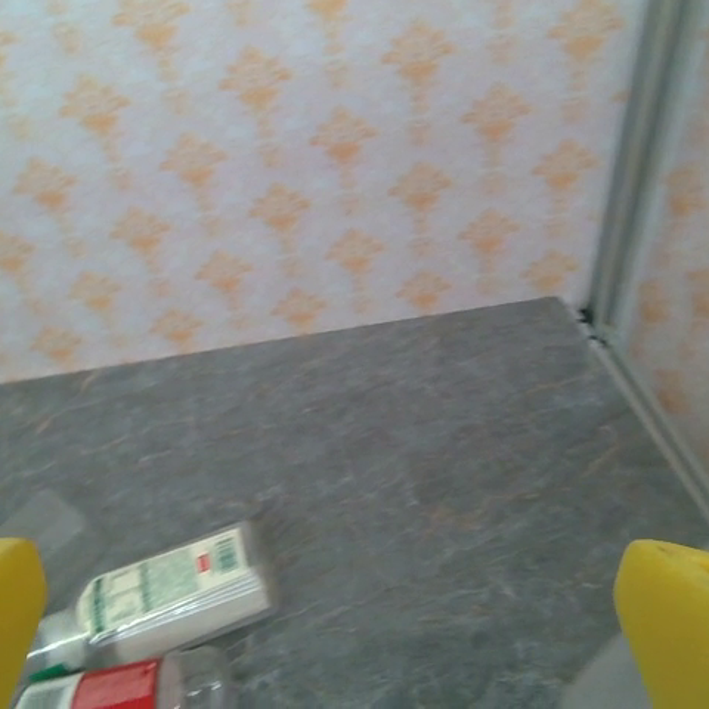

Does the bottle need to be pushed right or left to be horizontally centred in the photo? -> right
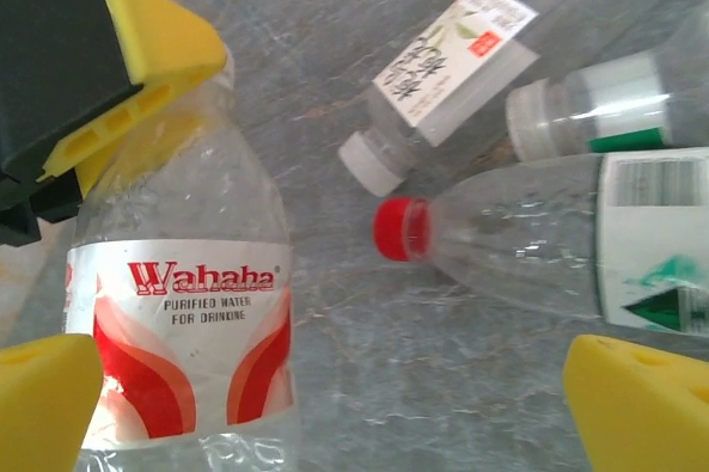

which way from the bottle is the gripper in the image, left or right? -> left
